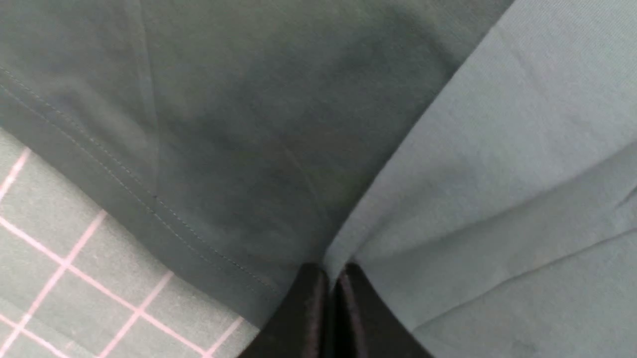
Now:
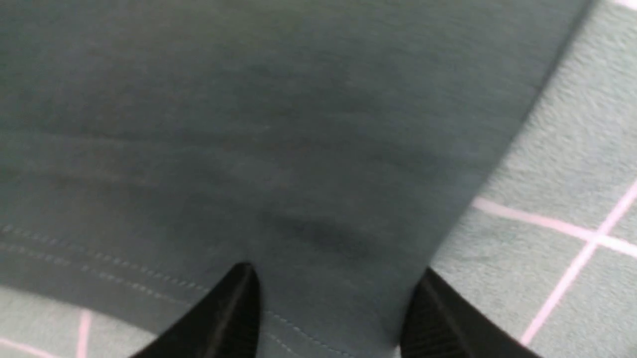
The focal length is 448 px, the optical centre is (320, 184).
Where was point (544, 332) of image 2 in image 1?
out of view
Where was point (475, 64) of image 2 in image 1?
out of view
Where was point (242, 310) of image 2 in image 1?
on the gripper
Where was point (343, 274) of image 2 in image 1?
out of view
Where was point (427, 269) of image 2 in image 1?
on the gripper
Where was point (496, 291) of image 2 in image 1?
out of view
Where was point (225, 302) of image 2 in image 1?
on the gripper
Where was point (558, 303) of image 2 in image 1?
out of view
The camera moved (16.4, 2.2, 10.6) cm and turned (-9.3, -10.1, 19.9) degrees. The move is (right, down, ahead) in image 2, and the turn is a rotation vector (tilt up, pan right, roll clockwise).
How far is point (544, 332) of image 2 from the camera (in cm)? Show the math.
In image 1: out of view, so can't triangulate
Estimated depth ≈ 12.1 cm
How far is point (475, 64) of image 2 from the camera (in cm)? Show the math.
In image 1: out of view, so can't triangulate
Estimated depth ≈ 9.3 cm
